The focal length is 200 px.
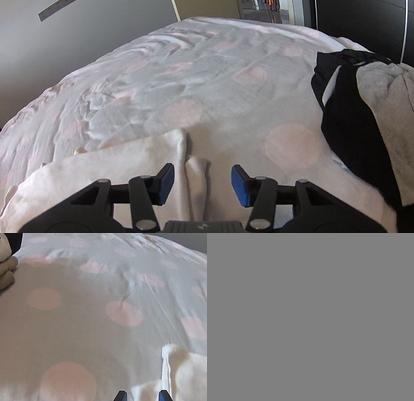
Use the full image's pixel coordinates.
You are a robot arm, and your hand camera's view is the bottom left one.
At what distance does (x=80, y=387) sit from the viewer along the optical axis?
229 millimetres

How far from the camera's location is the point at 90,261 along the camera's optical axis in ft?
1.72

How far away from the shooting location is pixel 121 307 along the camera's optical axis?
0.37 metres

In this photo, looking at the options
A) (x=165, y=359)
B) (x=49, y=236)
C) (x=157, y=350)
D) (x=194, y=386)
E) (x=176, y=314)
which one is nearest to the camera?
(x=194, y=386)

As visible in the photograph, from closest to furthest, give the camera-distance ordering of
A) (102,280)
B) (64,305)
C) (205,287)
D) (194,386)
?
(194,386) → (64,305) → (102,280) → (205,287)

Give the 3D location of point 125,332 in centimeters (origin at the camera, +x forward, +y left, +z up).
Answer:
(31.8, -3.5, -2.5)

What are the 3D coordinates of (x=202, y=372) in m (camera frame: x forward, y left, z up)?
(0.262, -0.149, -0.082)

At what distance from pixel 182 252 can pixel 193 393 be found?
750 millimetres

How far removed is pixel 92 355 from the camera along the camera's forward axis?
27.3cm

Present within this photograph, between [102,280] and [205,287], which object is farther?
[205,287]

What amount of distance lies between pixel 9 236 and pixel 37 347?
12.78 inches

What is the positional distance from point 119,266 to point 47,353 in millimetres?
344

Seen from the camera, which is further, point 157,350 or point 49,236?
point 49,236

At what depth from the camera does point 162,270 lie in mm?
573

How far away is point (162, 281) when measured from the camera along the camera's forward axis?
500 millimetres

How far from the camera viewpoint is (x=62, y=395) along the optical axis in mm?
218

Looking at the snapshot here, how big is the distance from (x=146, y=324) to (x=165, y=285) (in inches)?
7.30

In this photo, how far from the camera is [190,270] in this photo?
2.064 ft

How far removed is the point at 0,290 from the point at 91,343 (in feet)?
0.76

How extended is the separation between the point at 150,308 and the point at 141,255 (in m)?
0.32

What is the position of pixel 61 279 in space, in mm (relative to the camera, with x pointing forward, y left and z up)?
(423, 93, 83)

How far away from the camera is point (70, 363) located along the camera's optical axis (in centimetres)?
25.6
